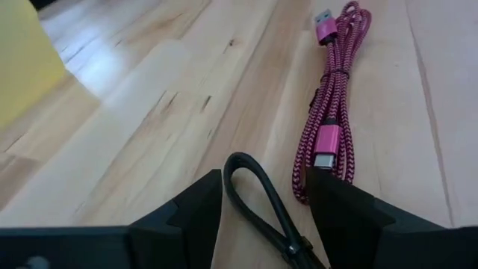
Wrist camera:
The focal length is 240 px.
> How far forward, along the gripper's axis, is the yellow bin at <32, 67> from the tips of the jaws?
9.9 centimeters.
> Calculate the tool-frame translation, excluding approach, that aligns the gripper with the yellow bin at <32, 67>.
17.5 centimeters to the left, then 4.2 centimeters up.
